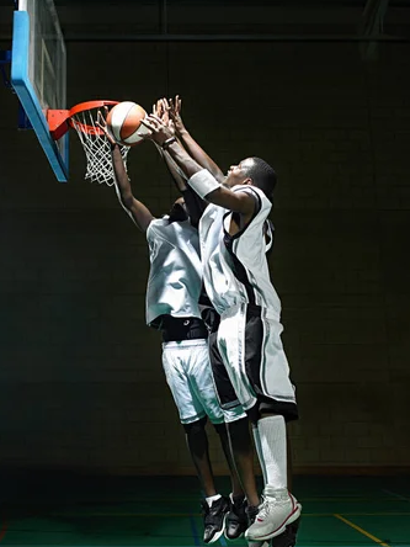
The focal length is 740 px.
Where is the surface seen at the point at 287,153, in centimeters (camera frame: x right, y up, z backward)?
(123, 178, -1087)

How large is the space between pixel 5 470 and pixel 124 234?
3.57m

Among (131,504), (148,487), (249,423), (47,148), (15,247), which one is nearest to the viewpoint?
(249,423)

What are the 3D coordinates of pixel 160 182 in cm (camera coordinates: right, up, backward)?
(-65, 132, -1071)

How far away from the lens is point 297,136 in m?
10.9

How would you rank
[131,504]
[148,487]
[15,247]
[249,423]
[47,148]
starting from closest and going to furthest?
1. [249,423]
2. [47,148]
3. [131,504]
4. [148,487]
5. [15,247]

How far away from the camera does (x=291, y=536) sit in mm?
3523

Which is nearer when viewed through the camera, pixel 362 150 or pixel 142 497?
pixel 142 497

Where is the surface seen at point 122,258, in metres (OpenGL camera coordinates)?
(-1.18, 0.22, -10.53)

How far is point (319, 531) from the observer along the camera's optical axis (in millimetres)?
5524

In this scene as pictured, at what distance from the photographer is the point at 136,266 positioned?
10.5 m

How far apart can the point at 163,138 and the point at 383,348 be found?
24.3ft

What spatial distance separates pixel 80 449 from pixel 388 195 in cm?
567

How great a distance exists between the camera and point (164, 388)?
10.3 meters

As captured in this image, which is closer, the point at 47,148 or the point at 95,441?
the point at 47,148

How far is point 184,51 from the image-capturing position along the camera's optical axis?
11045 millimetres

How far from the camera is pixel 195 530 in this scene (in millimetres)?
5612

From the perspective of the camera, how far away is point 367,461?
10.2 m

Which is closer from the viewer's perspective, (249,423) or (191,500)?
(249,423)

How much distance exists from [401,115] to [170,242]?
735 cm

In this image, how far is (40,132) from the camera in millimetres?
4937

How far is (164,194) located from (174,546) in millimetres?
6435

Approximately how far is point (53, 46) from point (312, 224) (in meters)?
5.61
